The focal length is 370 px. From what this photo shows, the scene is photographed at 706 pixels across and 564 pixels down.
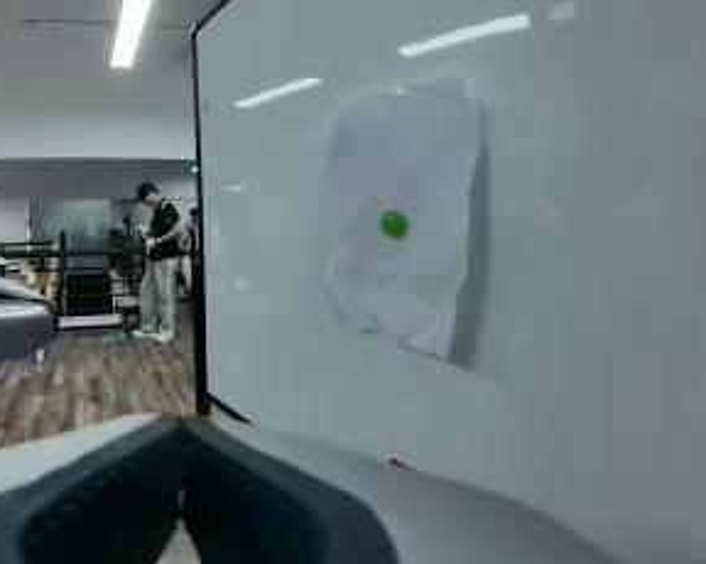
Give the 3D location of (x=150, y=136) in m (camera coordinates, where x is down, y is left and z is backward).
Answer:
(-1.890, 2.466, -3.997)

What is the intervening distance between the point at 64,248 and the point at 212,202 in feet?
16.259

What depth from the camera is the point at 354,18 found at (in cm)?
47.1

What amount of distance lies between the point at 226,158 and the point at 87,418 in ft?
7.128

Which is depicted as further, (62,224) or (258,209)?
(62,224)

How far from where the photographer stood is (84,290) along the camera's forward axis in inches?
161.08

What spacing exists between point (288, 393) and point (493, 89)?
53.9 centimetres

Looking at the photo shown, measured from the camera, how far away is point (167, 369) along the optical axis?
2.900 m

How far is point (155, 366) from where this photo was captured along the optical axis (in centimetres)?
291.7

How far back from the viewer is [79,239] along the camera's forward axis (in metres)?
4.318

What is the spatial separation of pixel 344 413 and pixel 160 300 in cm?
404.2

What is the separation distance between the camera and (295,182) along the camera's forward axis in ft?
1.932

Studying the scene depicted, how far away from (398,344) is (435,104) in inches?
11.31

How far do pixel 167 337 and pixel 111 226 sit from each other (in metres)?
2.165

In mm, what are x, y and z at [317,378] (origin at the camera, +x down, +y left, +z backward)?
(152, 50, -598)

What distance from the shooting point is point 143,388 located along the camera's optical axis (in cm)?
247.0

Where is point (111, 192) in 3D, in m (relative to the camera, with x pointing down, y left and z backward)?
(-1.278, 3.380, -4.420)

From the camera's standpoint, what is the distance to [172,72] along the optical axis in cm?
393.3

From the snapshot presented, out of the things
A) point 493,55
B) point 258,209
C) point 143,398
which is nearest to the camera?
point 493,55

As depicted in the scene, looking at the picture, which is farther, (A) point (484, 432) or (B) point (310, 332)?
(B) point (310, 332)

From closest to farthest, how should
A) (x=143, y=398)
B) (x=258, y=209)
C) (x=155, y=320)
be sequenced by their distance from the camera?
(x=258, y=209) < (x=143, y=398) < (x=155, y=320)

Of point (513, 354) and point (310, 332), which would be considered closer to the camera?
point (513, 354)

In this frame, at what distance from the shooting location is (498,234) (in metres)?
0.413
